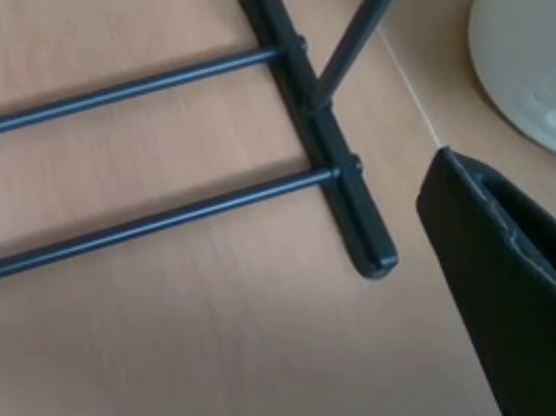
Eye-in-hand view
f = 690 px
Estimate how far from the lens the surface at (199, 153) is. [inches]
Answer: 31.9 inches.
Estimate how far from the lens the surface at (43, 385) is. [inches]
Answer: 26.7 inches.
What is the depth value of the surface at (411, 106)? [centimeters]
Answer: 89.4 centimeters.
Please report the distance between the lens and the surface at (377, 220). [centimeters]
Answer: 79.7 centimeters.
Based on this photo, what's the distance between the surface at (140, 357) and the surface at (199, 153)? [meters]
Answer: 0.249 meters.
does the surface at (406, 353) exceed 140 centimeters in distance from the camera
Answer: No.
